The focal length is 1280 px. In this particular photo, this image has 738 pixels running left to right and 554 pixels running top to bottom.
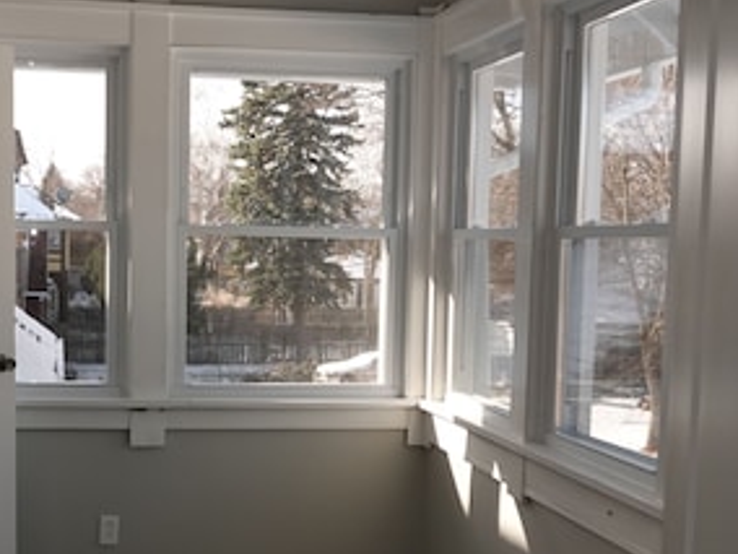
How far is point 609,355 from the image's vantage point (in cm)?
344

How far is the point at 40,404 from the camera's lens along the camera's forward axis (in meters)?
4.52

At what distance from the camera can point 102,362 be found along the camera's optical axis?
4.74 metres

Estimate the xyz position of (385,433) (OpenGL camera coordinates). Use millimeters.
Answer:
(63, -591, -4841)

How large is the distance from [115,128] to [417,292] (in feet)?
4.18

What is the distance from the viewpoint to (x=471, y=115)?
466 cm

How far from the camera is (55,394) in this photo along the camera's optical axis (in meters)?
4.63

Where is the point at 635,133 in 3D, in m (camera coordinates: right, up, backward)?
(0.66, 0.35, -3.36)

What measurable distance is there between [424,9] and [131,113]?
3.75 ft

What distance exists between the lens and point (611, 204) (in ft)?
11.3

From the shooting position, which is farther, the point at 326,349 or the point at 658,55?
the point at 326,349

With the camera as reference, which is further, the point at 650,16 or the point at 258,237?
the point at 258,237

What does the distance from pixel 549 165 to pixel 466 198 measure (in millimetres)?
896

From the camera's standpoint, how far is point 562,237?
3.71 m

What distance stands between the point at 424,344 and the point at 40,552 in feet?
5.36

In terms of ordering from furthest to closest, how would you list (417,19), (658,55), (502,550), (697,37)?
(417,19)
(502,550)
(658,55)
(697,37)

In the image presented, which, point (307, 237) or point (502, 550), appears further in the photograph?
point (307, 237)

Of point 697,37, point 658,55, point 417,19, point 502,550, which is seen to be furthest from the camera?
point 417,19

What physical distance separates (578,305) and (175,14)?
191 cm

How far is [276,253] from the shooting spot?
4.85 meters

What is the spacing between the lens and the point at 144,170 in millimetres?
4614

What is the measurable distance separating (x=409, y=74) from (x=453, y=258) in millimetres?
751

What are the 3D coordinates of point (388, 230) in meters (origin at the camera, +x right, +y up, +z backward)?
(0.07, 0.17, -4.90)
